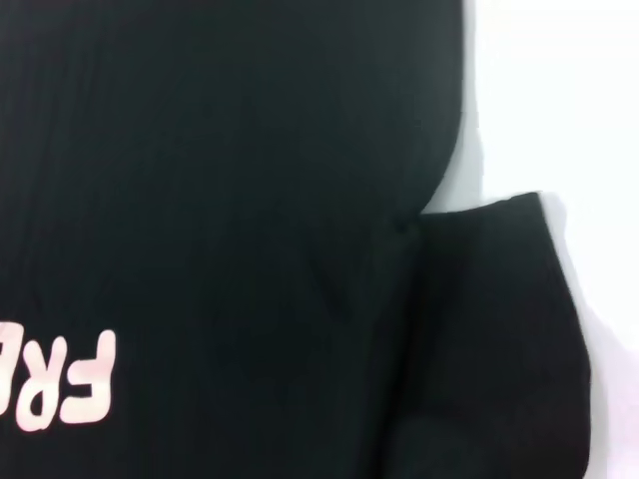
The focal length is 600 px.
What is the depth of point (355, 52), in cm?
30.9
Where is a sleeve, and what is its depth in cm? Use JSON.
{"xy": [499, 329], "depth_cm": 23.4}
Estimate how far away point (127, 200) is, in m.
0.353
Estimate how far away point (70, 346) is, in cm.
33.5
